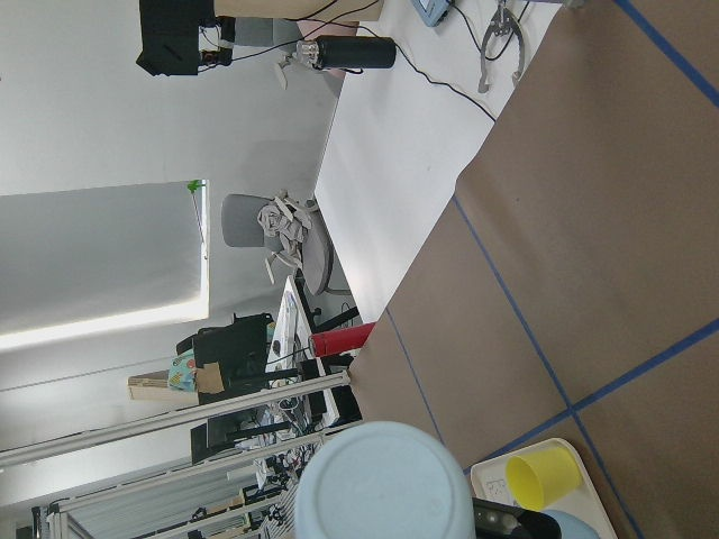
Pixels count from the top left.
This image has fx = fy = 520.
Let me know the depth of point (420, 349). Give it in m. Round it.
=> 1.11 metres from the camera.
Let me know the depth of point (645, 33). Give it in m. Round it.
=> 0.55 metres from the camera.
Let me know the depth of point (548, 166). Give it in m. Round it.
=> 0.70 metres from the camera.
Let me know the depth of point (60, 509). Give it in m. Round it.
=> 1.67 metres from the camera.
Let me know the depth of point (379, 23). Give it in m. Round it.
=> 1.27 metres from the camera.
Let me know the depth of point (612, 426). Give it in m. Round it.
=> 0.67 metres from the camera.
